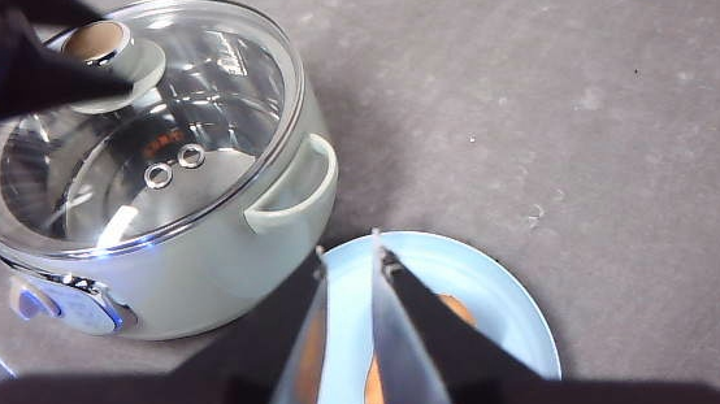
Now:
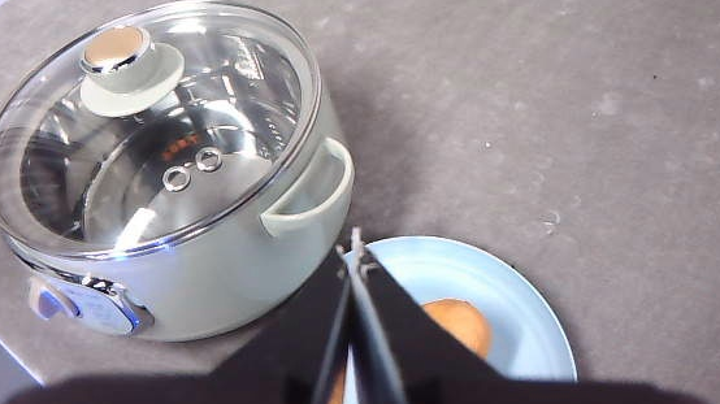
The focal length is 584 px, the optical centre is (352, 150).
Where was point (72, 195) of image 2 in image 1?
[52, 194]
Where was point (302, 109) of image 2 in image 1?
[285, 105]
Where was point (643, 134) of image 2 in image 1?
[625, 128]
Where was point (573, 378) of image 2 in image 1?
[557, 371]
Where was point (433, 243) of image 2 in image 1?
[418, 238]
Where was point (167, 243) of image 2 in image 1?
[149, 241]
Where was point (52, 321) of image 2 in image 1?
[33, 321]
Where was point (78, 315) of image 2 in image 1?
[60, 314]
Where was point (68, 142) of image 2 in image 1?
[48, 139]
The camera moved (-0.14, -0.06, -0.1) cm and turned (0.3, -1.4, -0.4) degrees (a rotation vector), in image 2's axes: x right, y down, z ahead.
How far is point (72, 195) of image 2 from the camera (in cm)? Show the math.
Match in image 1: (52, 194)
Lens distortion: small
Without the rotation = (52, 194) rotated by (-0.3, 1.4, 0.4) degrees = (69, 195)
Parallax in x = 69 - 72 = -3 px, too small to triangulate
Depth by eye: about 45.4 cm
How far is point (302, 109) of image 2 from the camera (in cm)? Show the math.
Match in image 1: (285, 105)
Lens distortion: small
Without the rotation = (285, 105) rotated by (-0.3, 1.4, 0.4) degrees = (300, 108)
Parallax in x = 300 - 302 = -2 px, too small to triangulate
Depth by eye: about 39.3 cm
